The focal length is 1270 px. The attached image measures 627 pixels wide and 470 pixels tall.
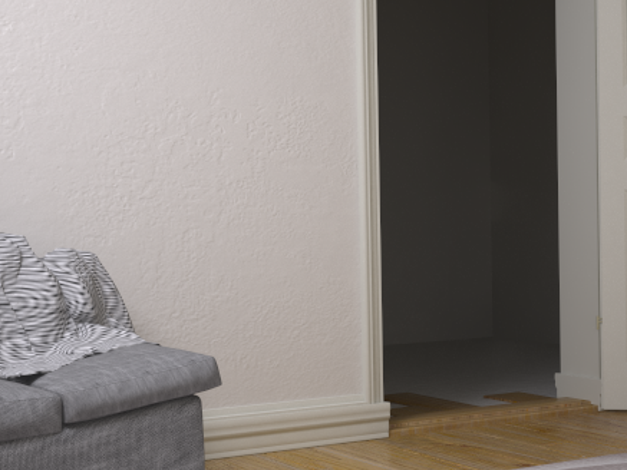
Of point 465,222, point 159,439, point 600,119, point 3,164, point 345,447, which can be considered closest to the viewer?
point 159,439

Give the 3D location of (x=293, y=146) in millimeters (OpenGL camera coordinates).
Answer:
(-72, 329, -4789)

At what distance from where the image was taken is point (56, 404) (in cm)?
320

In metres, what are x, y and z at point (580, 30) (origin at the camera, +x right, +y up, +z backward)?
(1.18, 0.90, -5.54)

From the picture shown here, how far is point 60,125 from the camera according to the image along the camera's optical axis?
173 inches

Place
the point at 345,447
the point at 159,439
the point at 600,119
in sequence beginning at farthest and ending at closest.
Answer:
the point at 600,119 → the point at 345,447 → the point at 159,439

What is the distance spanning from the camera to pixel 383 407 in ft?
16.2

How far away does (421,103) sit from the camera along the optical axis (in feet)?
29.6

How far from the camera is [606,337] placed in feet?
17.7

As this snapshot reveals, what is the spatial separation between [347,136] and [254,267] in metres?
0.63

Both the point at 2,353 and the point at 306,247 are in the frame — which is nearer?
the point at 2,353

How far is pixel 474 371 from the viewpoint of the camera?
23.5 feet

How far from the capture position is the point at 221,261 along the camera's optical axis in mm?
4655

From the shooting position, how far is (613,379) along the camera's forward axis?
5390mm

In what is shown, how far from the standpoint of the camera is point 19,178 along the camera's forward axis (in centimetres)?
432

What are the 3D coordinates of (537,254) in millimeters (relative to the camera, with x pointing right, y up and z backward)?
(1567, -135, -8806)

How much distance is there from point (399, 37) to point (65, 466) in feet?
20.3

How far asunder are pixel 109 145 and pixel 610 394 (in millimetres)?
2403

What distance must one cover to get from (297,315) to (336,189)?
0.50 metres

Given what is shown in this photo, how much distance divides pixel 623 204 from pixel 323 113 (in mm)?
1431

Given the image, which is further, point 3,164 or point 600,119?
point 600,119

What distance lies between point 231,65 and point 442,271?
468cm

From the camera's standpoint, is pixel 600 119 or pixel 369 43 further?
pixel 600 119
